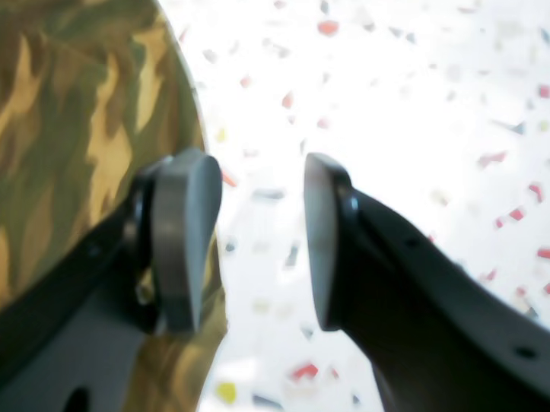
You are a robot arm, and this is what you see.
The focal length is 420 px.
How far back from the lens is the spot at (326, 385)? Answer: 0.211 m
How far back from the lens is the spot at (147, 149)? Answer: 0.223 m
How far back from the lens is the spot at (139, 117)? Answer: 0.227 m
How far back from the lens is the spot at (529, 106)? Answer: 0.259 m
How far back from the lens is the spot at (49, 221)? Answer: 0.211 m
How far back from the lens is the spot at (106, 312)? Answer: 0.073 m
